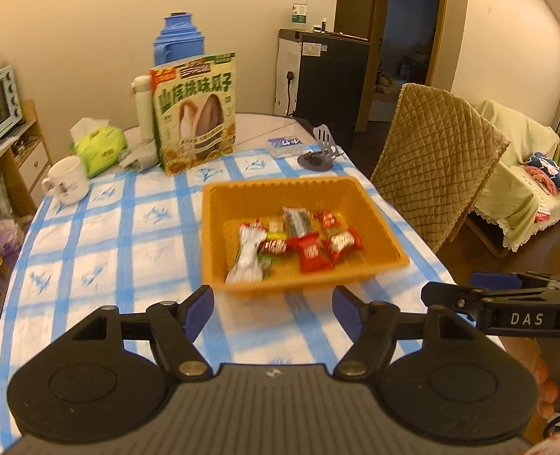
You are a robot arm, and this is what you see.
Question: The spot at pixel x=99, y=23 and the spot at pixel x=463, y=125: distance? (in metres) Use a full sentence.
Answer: The distance separating the spot at pixel x=99, y=23 and the spot at pixel x=463, y=125 is roughly 1.450 metres.

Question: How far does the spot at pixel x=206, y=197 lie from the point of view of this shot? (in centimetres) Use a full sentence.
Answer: From the viewpoint of this photo, the spot at pixel x=206, y=197 is 41.5 centimetres away.

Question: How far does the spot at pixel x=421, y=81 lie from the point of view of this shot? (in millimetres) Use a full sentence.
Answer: The distance from the camera to the spot at pixel x=421, y=81 is 3520 millimetres.

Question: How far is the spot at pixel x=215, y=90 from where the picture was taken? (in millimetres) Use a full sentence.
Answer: The spot at pixel x=215, y=90 has a depth from the camera of 513 millimetres.

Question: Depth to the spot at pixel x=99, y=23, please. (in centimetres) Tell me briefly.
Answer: The depth of the spot at pixel x=99, y=23 is 71.2 centimetres.

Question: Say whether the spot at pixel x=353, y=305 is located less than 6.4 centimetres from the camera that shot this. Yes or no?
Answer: no

